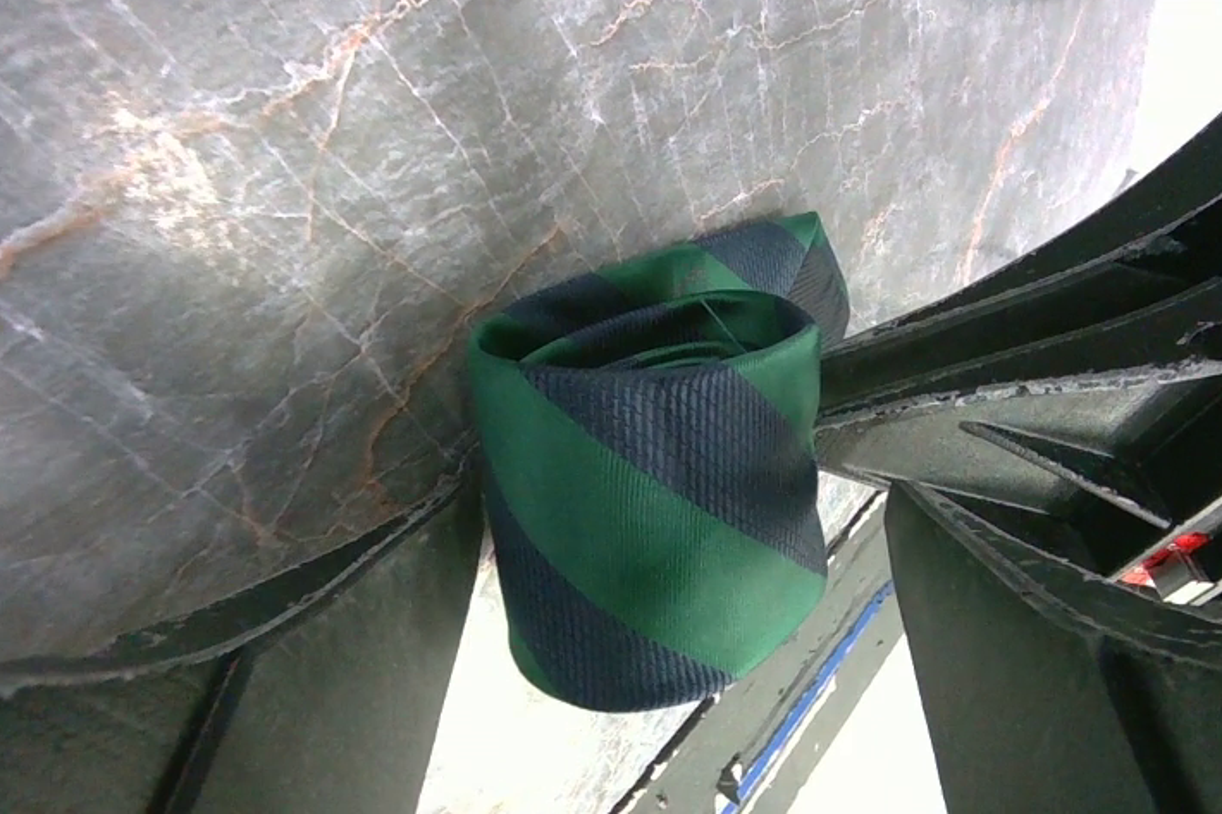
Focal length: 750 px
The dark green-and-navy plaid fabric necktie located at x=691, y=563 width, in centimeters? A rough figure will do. Something like 6 cm.
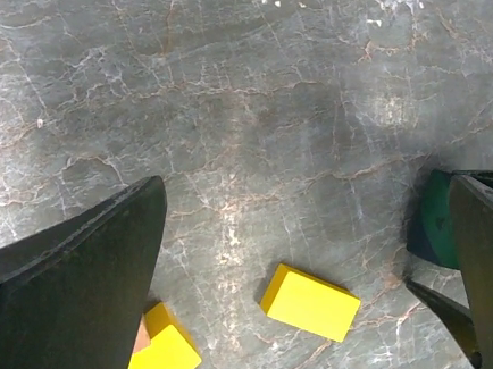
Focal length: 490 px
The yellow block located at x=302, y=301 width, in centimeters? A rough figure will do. Something like 3 cm.
